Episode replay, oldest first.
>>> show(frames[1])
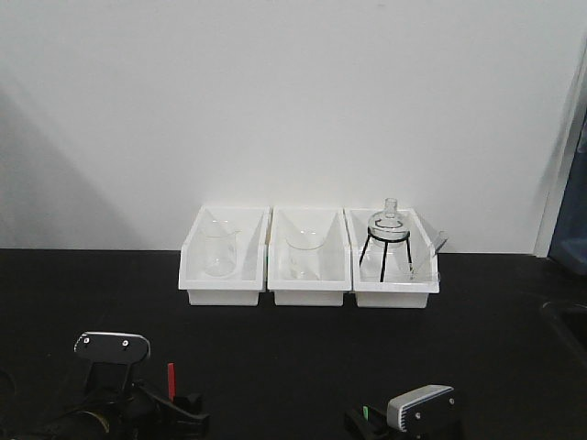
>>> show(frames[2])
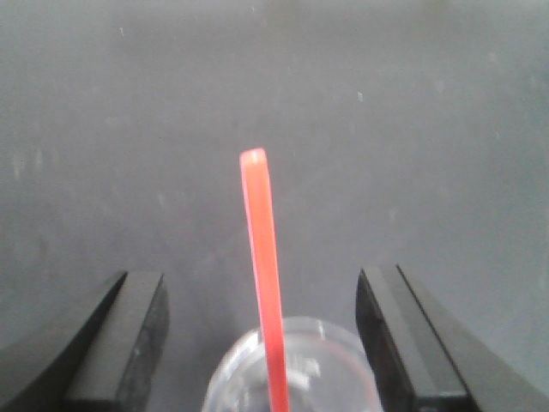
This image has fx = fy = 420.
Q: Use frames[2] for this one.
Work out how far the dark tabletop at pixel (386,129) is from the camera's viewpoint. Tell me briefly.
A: 11.6 in, roughly.
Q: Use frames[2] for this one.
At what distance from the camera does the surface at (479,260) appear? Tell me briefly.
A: I'd estimate 9.5 in.
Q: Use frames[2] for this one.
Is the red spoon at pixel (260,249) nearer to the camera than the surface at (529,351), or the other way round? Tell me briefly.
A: Looks like the red spoon at pixel (260,249).
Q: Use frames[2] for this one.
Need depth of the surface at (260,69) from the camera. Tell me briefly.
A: About 12.5 in.
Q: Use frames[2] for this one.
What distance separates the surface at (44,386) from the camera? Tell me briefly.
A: Estimated at 2.6 in.
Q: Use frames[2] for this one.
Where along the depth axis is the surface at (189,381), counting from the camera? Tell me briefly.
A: About 7.4 in.
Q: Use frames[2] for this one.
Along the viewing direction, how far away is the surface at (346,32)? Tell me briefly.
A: 14.0 in, roughly.
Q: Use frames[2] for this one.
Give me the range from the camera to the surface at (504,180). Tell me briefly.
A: The surface at (504,180) sits about 11.0 in away.
